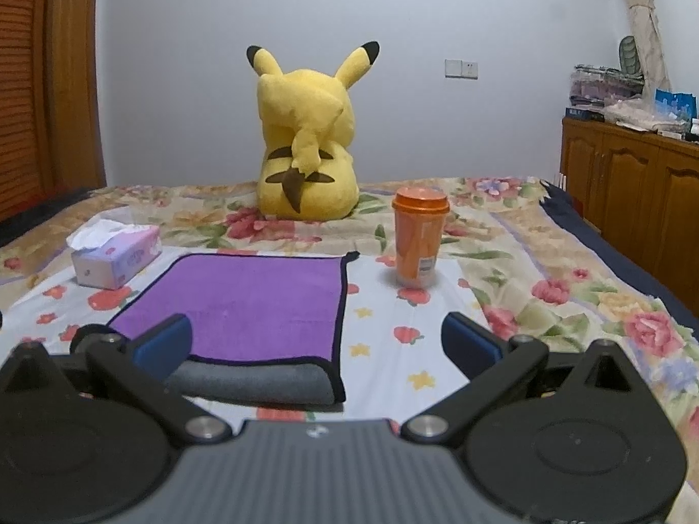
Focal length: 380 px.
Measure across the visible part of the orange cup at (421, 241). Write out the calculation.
Real size ≈ 14.5 cm
Endpoints: (421, 187), (421, 288)
Apparent size = 288 - 187 = 101 px
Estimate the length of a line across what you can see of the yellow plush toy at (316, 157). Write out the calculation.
Real size ≈ 35.4 cm
Endpoints: (313, 70), (319, 220)
Apparent size = sqrt((319 - 313)^2 + (220 - 70)^2) = 150 px
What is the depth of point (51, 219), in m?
0.80
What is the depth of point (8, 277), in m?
0.54
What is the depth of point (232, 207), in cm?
99.1
